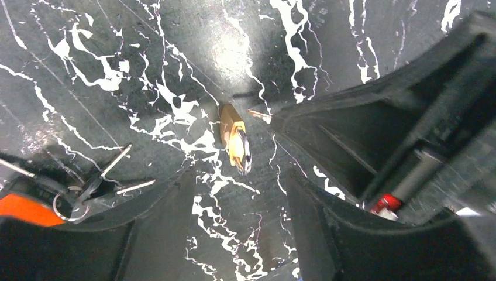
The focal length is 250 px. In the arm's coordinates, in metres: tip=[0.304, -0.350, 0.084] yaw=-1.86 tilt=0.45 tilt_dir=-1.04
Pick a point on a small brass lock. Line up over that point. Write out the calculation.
Small brass lock: pixel (233, 129)
Spot straight below the gripper: (213, 122)
Gap right in the picture: about 0.008 m
Gap up in the picture: about 0.009 m (as if seen from straight overhead; perspective puts the point's pixel below the landing spot)
Picture right, in the arm's axes = (cos(yaw), sin(yaw)) = (cos(-1.86), sin(-1.86)) = (-0.285, -0.958)
Picture up, in the arm's axes = (-sin(yaw), cos(yaw)) = (0.958, -0.285)
Move = gap right * picture right + gap up * picture up = 0.008 * (-0.285, -0.958) + 0.009 * (0.958, -0.285) = (0.006, -0.010) m
Goal = tip + move = (0.304, -0.350) + (0.006, -0.010) = (0.310, -0.360) m
Length of the move = sqrt(0.006^2 + (-0.010)^2) = 0.012 m
Lined up before moving (within 0.02 m)? 0.012 < 0.02, so yes
